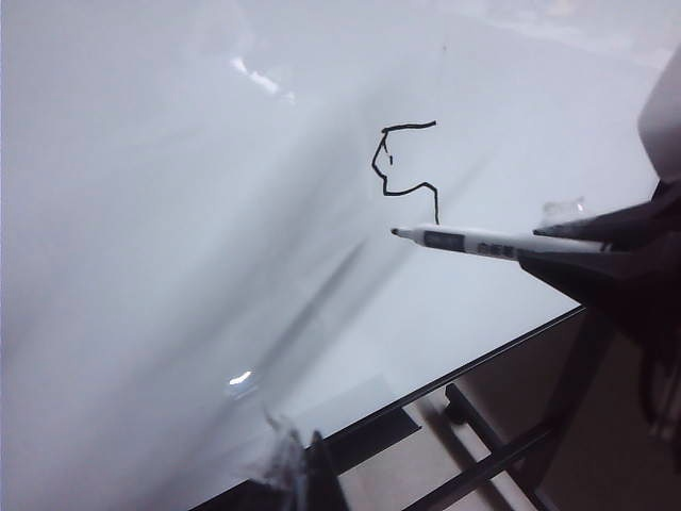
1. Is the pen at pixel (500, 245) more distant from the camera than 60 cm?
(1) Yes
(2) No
2
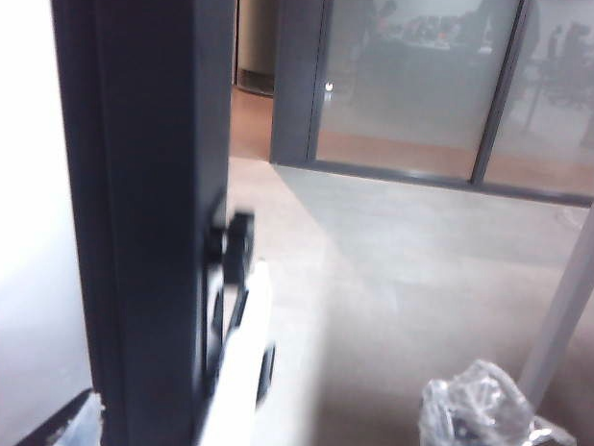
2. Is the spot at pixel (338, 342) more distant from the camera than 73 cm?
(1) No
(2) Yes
2
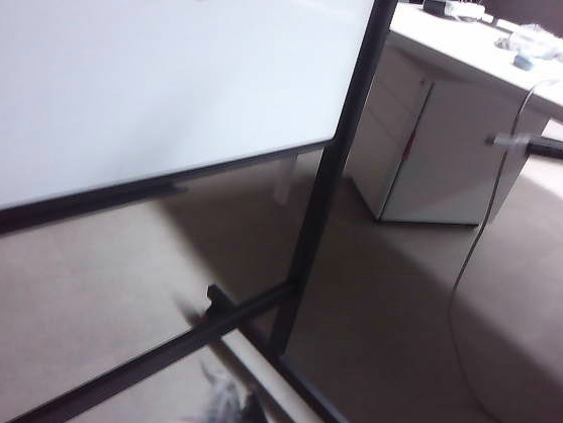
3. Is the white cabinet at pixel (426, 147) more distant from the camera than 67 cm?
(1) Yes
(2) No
1
